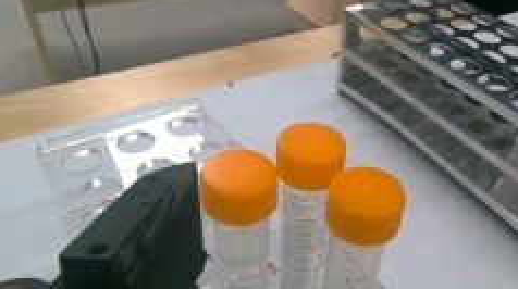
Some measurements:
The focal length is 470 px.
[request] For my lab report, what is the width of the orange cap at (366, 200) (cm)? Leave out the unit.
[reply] 2
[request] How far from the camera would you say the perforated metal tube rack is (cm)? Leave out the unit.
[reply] 29
